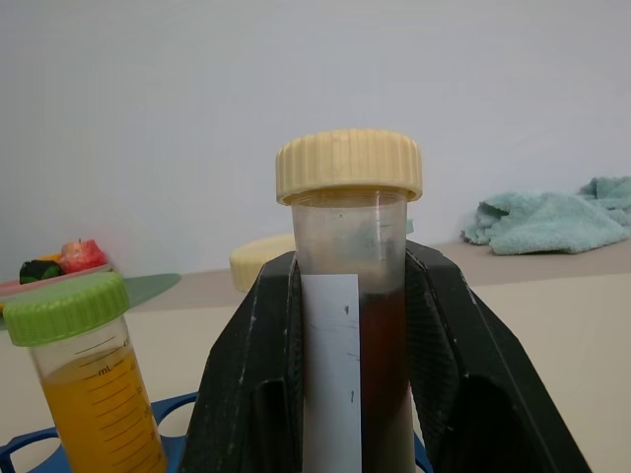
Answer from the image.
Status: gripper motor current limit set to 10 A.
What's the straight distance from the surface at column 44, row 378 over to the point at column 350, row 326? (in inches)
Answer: ~4.2 inches
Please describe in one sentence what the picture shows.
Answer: A black gripper holds a clear capped tube containing dark liquid above a table, with a green-capped tube of orange liquid in a blue rack to the left and a light teal cloth in the background.
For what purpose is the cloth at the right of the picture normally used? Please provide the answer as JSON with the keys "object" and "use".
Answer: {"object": "cloth", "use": "wiping or drying surfaces and objects"}
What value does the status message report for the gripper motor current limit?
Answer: 10 A
